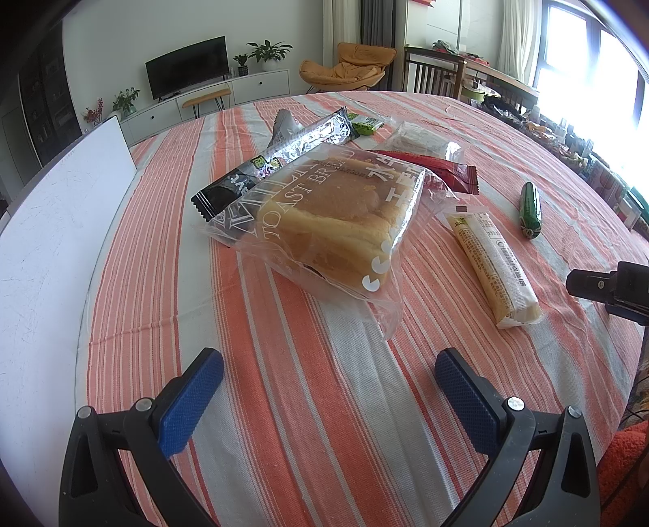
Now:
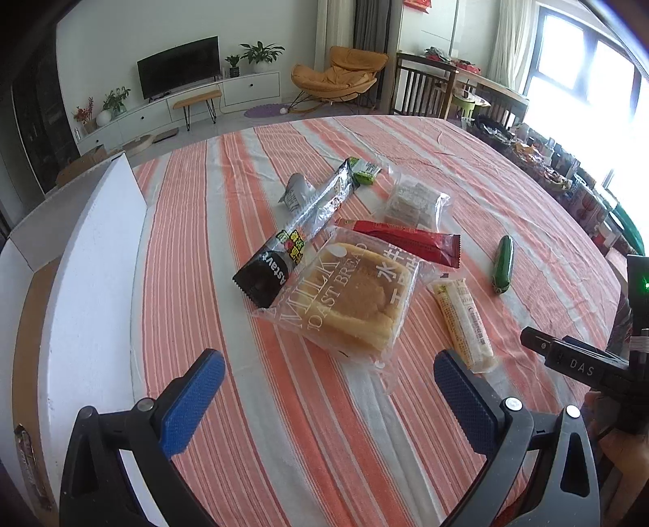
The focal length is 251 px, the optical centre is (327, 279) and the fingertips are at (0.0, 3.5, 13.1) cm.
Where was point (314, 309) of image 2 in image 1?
[273, 205]
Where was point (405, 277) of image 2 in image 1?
[407, 178]
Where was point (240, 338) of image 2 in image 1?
[195, 275]
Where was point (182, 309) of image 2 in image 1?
[143, 253]
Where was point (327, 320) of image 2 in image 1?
[290, 217]
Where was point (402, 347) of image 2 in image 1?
[411, 287]
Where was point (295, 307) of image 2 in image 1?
[249, 205]
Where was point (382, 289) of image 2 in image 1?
[374, 188]
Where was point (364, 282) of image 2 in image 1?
[349, 183]
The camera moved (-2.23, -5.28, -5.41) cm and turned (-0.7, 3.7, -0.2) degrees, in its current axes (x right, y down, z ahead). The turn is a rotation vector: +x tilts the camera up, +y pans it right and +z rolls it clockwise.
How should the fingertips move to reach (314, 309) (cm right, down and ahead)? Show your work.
Match in image 1: (273, 205)
Lens distortion: small
Without the rotation = (273, 205) rotated by (0.7, -3.7, 0.2) degrees = (256, 200)
Shift in y = 200 − 309 = -109 px
Pixels from centre = 200 − 279 = -79 px
Depth = (focal length × move down − pixels from centre × move ahead) ÷ shift = (251 × (-5.28) − (-79) × (-5.41)) ÷ (-109) = (-1325.28 − 427.39) ÷ (-109) = -1752.67 ÷ (-109) = 16.1 cm
Right of the camera = (x − centre x) × depth ÷ focal length = (314 − 327) × 16.1 ÷ 251 = -0.8 cm
Down from the camera = (y − centre y) × depth ÷ focal length = (309 − 279) × 16.1 ÷ 251 = 1.9 cm
Offset = (right, down, depth) − fingertips = (-0.8, 1.9, 16.1) − (0.0, 3.5, 13.1) = (-0.8, -1.6, 3.0) cm
Would closing now pinch that exact spot? no
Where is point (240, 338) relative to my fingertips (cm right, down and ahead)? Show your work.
Match in image 1: (195, 275)
Lens distortion: too large to triangulate
Estimated depth ≈ 19.5 cm
Right of the camera ≈ -7.2 cm
Down from the camera ≈ 4.9 cm
Offset = (right, down, depth) − fingertips = (-7.2, 4.9, 19.5) − (0.0, 3.5, 13.1) = (-7.2, 1.4, 6.4) cm
Would closing now pinch that exact spot? no
